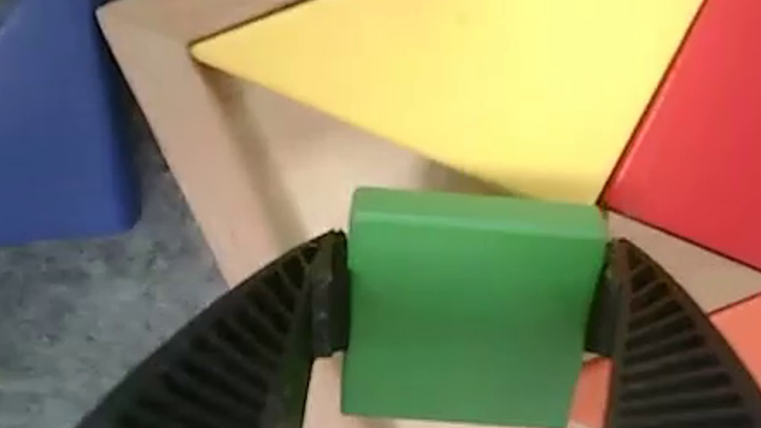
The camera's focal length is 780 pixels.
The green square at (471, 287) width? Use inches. Approximately 1.4 inches.
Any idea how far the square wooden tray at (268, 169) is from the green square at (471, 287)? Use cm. ~4.0 centimetres
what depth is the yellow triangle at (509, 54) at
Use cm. I'd estimate 12.0 centimetres.
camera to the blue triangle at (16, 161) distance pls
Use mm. 121 millimetres or so.
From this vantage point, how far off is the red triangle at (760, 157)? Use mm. It's 127 millimetres away.
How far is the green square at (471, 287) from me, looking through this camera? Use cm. Around 11.3 centimetres.
